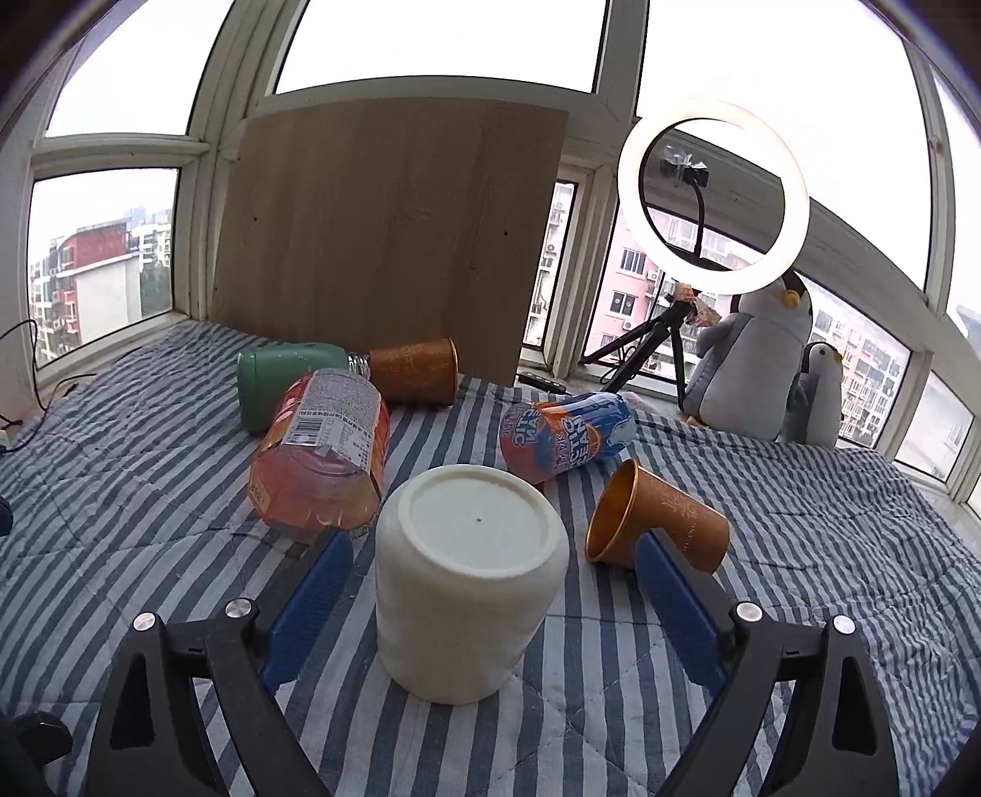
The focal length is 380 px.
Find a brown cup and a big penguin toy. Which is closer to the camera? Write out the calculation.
Brown cup: at (417, 372), depth ≈ 37.0 cm
Big penguin toy: at (737, 391), depth ≈ 48.5 cm
Depths: 37.0 < 48.5
Answer: brown cup
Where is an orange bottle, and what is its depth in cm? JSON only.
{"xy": [318, 466], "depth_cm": 18.3}
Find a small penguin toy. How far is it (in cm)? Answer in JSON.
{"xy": [812, 422], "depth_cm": 48.5}
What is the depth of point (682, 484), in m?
0.352
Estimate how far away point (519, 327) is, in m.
0.494
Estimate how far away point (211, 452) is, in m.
0.262
